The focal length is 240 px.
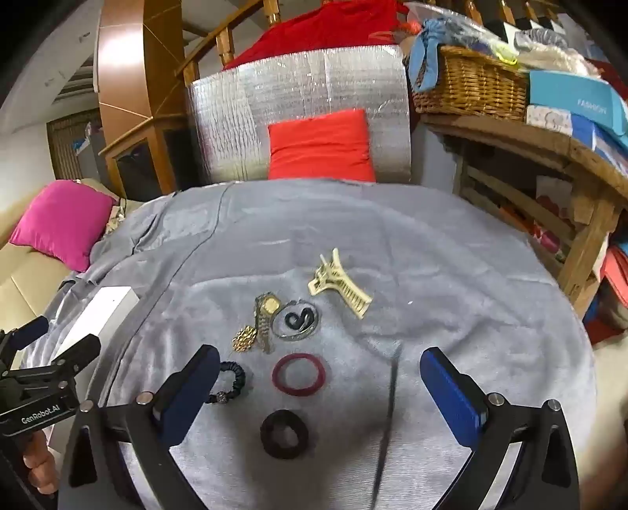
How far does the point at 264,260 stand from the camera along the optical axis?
0.42 metres

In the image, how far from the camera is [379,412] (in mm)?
185

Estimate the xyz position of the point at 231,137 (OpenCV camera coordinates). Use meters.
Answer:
(-0.404, -0.649, 0.943)

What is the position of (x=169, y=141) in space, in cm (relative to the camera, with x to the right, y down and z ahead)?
(-67.4, -61.3, 81.7)

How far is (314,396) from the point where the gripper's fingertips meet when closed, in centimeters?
11.3

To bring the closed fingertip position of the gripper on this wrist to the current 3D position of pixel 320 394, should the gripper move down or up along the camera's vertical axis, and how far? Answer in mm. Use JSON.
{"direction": "down", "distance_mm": 75}

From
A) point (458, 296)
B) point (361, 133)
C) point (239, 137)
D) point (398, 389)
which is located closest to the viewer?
point (398, 389)

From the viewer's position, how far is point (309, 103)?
0.83 m

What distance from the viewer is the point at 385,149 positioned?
0.90m

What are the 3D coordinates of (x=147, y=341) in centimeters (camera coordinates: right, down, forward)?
(-26.0, 9.8, 29.3)

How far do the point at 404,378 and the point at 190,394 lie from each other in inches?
7.13

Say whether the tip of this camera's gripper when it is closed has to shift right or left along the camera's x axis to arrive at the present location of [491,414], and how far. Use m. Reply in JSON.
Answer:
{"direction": "right", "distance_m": 0.055}

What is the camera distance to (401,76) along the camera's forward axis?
674mm

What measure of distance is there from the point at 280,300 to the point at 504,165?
96.9 centimetres

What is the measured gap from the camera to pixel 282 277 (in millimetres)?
368

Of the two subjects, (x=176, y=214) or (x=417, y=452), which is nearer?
(x=417, y=452)

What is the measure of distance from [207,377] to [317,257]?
1.066ft

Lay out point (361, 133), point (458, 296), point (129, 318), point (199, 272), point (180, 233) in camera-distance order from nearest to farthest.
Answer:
point (458, 296) < point (129, 318) < point (199, 272) < point (180, 233) < point (361, 133)

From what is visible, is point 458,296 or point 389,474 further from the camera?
point 458,296

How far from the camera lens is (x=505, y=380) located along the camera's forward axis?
0.17m

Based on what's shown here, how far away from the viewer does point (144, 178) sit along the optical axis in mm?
863

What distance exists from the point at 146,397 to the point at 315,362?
19.6 centimetres

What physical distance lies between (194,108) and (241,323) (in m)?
1.12

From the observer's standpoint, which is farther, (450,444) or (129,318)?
(129,318)

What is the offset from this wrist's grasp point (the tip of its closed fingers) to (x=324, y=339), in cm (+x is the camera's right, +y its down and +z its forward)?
(0.7, 3.3, 13.5)

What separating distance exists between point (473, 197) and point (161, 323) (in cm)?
118.5

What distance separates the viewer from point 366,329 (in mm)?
269
